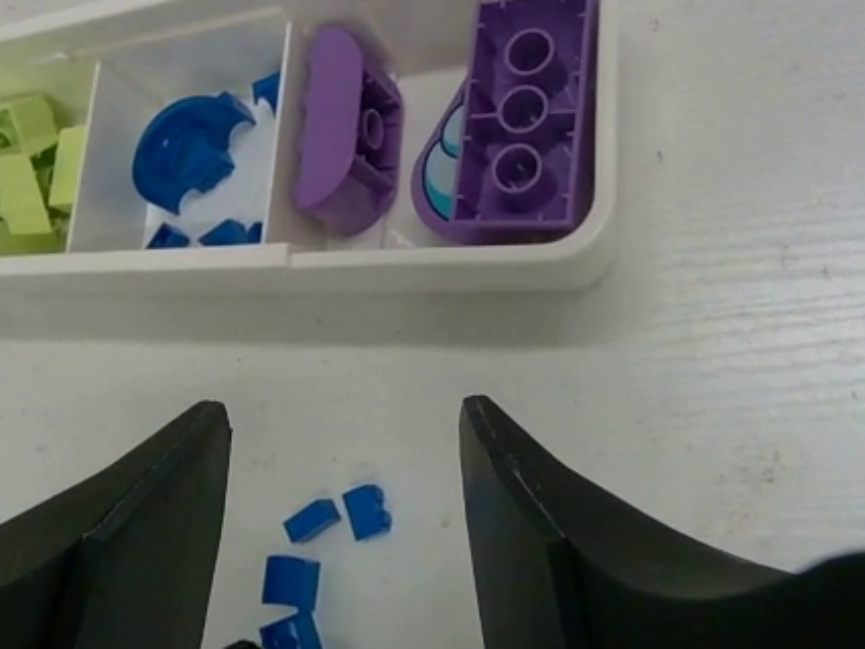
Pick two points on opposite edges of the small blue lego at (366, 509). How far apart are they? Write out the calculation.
Physical size ≈ 1.5 cm
Opposite edges: (359, 488), (375, 534)
Size in pixels = √((375 − 359)² + (534 − 488)²) = 49 px
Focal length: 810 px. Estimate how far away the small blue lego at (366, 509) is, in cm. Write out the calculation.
Distance from the camera = focal length × physical size ÷ size in pixels = 810 × 1.5 ÷ 49 = 24.8 cm
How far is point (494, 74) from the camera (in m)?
0.22
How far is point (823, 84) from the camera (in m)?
0.23
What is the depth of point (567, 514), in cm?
8.9
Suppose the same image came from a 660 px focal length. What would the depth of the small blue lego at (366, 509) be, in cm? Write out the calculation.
Distance from the camera = focal length × physical size ÷ size in pixels = 660 × 1.5 ÷ 49 = 20.2 cm
